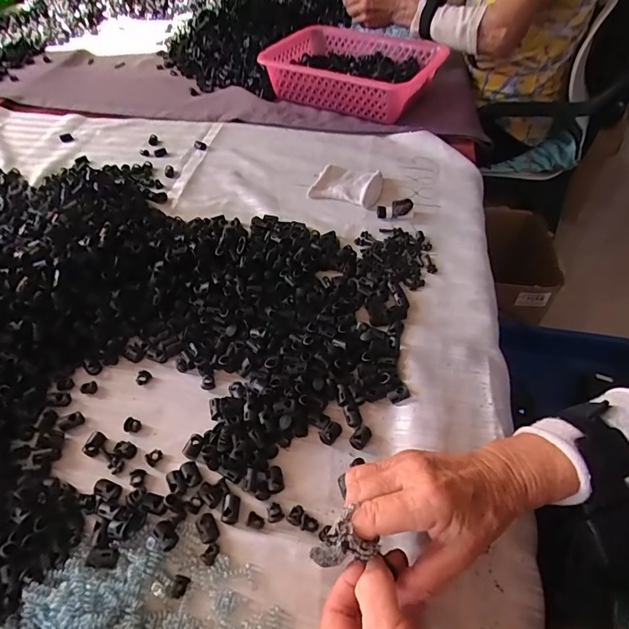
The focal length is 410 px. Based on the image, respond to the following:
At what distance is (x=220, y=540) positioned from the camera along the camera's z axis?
312mm

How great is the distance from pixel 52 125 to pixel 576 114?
86.0 cm

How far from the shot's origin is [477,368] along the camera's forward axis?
39.4 centimetres

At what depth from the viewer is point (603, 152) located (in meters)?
0.88

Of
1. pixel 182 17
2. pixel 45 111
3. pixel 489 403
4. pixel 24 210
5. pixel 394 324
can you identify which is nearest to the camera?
pixel 489 403

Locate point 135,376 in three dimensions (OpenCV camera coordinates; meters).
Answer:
(-0.176, 0.061, 0.403)

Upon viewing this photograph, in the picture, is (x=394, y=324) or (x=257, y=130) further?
(x=257, y=130)

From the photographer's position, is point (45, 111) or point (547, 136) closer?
point (547, 136)

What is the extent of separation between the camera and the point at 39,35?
935mm

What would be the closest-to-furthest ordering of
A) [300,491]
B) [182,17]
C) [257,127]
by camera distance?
1. [300,491]
2. [257,127]
3. [182,17]

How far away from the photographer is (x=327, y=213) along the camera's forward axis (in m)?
0.54

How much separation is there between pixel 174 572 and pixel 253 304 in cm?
24.6

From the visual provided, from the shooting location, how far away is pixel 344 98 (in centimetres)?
64.3

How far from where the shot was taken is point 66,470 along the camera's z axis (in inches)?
13.72

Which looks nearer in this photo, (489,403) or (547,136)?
(489,403)

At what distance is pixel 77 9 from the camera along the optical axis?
98.6cm

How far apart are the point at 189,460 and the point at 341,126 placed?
53.7 cm

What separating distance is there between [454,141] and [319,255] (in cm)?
27.2

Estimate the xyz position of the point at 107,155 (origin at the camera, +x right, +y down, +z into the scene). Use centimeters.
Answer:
(-33.6, -25.8, 66.4)

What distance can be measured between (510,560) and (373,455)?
0.399ft

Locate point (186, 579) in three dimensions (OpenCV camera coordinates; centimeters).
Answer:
(-9.2, 19.1, 29.5)

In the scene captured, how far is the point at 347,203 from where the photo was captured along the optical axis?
21.71 inches

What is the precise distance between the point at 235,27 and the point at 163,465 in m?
0.85
